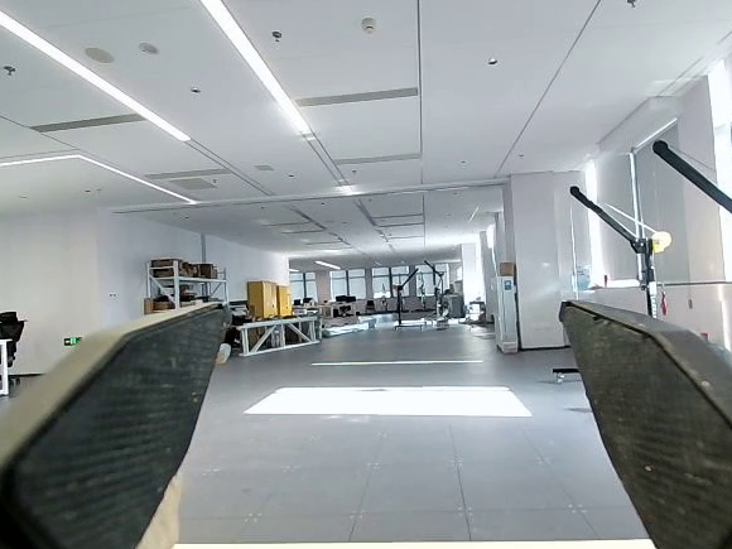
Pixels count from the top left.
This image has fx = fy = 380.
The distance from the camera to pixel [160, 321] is 0.073 m.
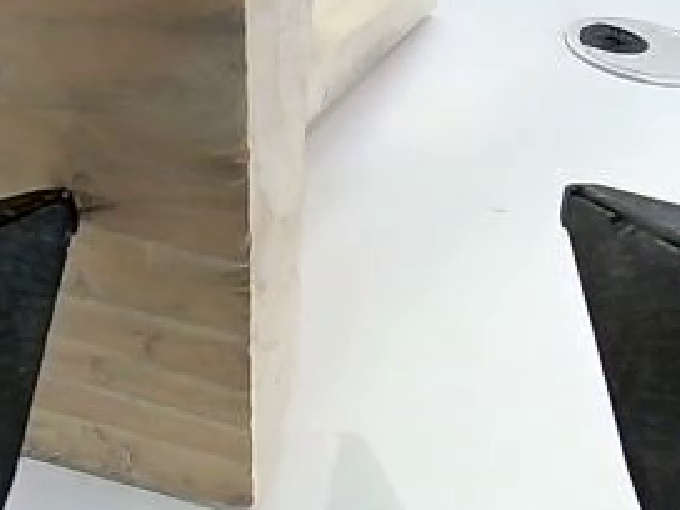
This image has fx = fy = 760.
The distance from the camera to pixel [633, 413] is 0.085 m.
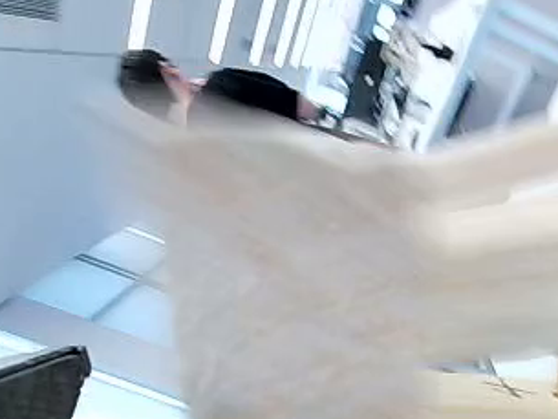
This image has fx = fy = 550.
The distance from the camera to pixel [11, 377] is 0.077 m.
